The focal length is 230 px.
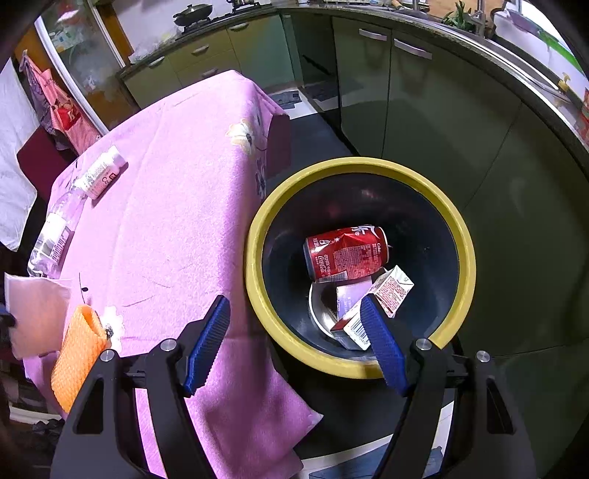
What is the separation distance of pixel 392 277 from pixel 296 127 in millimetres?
1321

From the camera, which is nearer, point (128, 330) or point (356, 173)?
point (128, 330)

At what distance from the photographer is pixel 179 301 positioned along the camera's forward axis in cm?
15.6

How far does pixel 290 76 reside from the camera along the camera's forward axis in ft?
4.855

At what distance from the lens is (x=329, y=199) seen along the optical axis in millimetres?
277

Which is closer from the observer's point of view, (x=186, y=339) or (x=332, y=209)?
(x=186, y=339)

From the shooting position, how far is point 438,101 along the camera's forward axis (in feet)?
1.193

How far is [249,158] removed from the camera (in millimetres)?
236

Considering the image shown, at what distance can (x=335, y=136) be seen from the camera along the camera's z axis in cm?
121.5

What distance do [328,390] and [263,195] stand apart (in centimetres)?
70.8

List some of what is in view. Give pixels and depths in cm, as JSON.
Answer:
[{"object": "bin", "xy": [257, 235], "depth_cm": 21.7}]

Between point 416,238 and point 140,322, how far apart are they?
315 mm

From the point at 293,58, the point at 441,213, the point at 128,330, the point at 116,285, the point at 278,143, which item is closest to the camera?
the point at 128,330

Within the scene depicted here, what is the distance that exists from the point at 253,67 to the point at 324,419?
2.125m

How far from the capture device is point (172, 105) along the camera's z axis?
0.308 meters

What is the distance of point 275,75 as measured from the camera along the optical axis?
1444 mm

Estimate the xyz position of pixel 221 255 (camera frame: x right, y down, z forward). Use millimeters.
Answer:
(-56, 9, 171)

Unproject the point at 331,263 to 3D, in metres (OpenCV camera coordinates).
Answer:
(0.049, 0.025, 0.284)
